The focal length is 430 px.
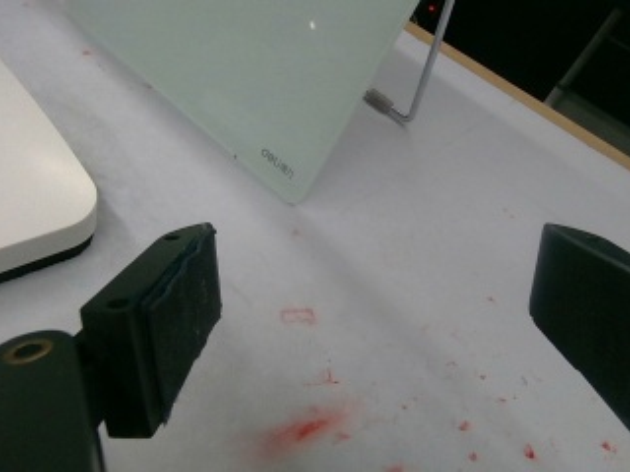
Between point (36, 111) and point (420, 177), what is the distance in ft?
0.669

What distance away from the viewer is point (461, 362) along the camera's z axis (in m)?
0.186

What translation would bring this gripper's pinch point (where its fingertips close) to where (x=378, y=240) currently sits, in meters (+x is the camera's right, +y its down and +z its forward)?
(0.018, -0.004, 0.111)

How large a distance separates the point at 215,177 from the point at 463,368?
14.9cm

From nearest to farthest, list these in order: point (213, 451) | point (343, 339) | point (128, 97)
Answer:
point (213, 451) < point (343, 339) < point (128, 97)

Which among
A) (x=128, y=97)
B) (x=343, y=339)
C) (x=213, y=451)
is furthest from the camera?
(x=128, y=97)

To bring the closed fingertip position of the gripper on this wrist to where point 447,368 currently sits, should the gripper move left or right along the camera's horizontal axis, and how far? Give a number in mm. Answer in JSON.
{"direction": "right", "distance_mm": 42}

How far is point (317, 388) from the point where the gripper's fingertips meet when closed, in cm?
7.2

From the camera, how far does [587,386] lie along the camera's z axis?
0.196 meters

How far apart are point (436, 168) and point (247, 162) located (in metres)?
0.133

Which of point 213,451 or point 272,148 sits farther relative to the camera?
point 272,148

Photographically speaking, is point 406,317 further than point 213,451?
Yes

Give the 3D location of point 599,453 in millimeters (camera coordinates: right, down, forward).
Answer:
(121, 93, 174)

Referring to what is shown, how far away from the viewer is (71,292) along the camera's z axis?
0.521 feet

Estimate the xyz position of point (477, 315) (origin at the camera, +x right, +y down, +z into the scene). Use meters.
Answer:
(0.081, 0.039, 0.207)

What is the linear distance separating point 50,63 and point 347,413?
0.240 metres

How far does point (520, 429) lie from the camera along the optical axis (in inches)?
6.75

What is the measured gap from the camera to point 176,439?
5.36 inches

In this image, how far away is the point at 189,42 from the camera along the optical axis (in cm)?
23.1

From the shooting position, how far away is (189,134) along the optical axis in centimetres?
23.6

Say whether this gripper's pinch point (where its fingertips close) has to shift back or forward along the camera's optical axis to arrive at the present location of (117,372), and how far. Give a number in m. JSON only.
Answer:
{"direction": "back", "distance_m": 0.045}

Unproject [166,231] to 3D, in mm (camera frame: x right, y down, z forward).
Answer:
(-64, -2, 189)

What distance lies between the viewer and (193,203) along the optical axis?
20.4cm

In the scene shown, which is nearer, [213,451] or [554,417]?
[213,451]

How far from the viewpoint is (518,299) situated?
0.731 ft

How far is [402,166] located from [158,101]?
0.152 meters

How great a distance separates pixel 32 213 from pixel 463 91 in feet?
1.172
